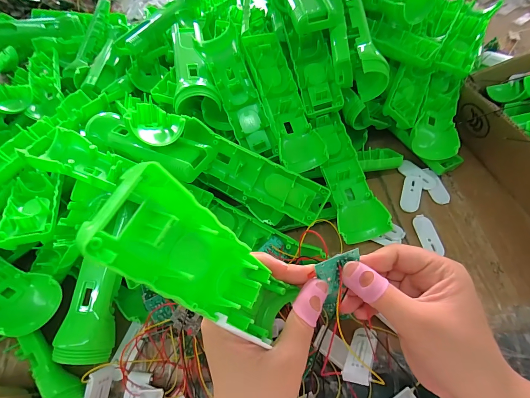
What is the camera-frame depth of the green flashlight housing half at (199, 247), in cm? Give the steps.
Edges: (107, 199), (292, 301)
Physical size parallel to the image plane ≈ 11.0 cm
Apparent size = √((292 - 107)² + (301 - 199)²) = 211 px
Focal length ≈ 280 px
Depth = focal length · physical size / apparent size = 280 · 11.0 / 211 = 14.6 cm
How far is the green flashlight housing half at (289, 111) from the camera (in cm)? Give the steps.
Edges: (262, 33), (308, 171)
Physical size parallel to the image plane ≈ 16.0 cm
Apparent size = √((308 - 262)² + (171 - 33)²) = 145 px
Depth = focal length · physical size / apparent size = 280 · 16.0 / 145 = 30.9 cm
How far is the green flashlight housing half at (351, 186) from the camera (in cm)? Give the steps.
Edges: (312, 120), (372, 239)
Physical size parallel to the image plane ≈ 14.7 cm
Apparent size = √((372 - 312)² + (239 - 120)²) = 133 px
Depth = focal length · physical size / apparent size = 280 · 14.7 / 133 = 30.9 cm
